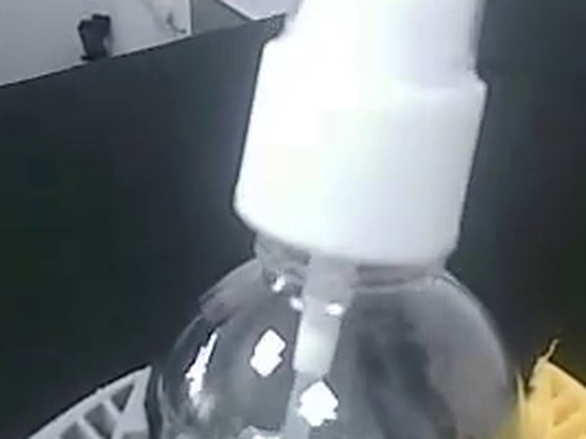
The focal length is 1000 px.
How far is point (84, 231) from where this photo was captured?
416 millimetres

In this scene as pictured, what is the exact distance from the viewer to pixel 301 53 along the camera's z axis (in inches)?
4.00

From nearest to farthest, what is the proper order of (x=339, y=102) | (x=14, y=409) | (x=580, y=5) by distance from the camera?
(x=339, y=102) < (x=14, y=409) < (x=580, y=5)

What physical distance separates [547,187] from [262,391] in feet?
1.17

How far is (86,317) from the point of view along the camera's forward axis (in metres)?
0.36

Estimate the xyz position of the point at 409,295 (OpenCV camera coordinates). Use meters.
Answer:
(0.012, 0.008, 0.106)

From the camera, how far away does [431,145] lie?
0.329ft

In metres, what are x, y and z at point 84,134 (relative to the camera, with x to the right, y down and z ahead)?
(-0.103, -0.042, 0.496)

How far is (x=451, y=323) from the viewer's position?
10.9 cm

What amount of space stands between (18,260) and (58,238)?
2.1 centimetres

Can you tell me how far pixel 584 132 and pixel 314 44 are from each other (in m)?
0.41

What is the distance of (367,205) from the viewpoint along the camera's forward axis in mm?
100

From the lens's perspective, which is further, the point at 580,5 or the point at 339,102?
the point at 580,5

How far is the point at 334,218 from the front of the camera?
101 mm

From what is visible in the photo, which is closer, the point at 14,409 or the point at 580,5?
the point at 14,409

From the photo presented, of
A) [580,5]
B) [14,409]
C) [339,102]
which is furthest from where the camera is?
[580,5]

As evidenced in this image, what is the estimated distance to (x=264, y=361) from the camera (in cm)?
10.6

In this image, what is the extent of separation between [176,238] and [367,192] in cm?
31.7

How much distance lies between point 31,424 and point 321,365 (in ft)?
0.77

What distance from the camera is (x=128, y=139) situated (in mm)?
490

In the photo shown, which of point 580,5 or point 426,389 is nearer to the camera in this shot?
point 426,389

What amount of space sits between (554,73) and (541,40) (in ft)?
0.16

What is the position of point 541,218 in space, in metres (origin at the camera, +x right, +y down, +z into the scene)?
(0.104, 0.000, 0.419)
